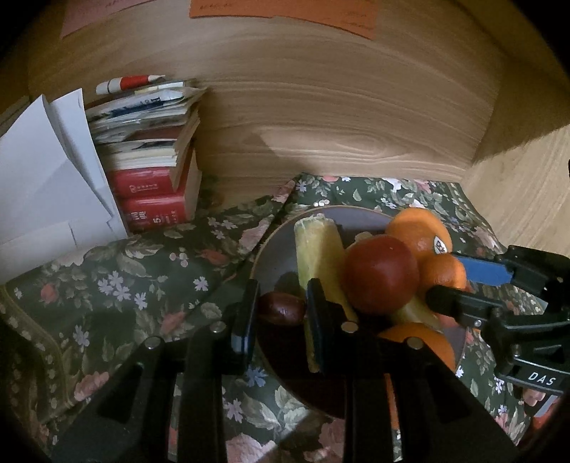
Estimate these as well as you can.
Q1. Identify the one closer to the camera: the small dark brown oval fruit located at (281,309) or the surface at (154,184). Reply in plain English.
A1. For the small dark brown oval fruit located at (281,309) versus the surface at (154,184), closer to the camera is the small dark brown oval fruit located at (281,309).

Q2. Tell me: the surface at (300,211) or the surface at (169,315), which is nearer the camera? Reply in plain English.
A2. Of the surface at (300,211) and the surface at (169,315), nearest the camera position is the surface at (169,315).

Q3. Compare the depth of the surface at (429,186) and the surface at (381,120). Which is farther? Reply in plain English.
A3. Given the surface at (429,186) and the surface at (381,120), the farther one from the lens is the surface at (429,186).

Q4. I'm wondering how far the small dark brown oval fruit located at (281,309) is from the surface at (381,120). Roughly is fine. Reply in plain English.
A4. Measured point to point, the surface at (381,120) and the small dark brown oval fruit located at (281,309) are 28 cm apart.

